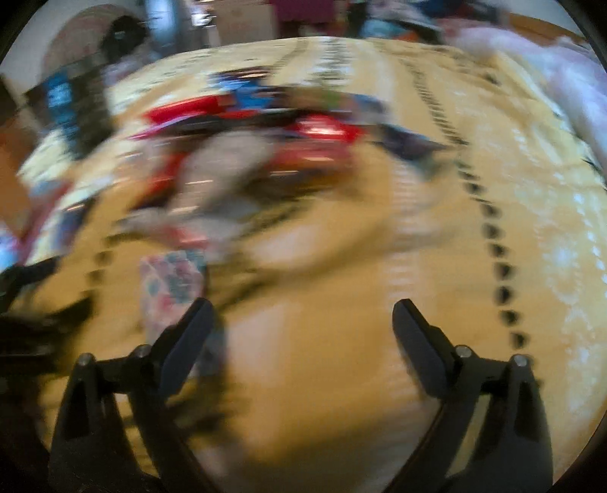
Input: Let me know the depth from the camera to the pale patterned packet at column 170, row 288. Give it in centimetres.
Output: approx. 11.7 centimeters
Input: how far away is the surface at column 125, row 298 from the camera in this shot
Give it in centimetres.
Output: approx. 11.9 centimeters
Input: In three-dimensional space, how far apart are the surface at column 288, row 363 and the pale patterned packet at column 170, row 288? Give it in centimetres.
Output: approx. 7.7 centimeters
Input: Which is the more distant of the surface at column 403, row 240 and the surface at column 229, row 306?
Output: the surface at column 403, row 240
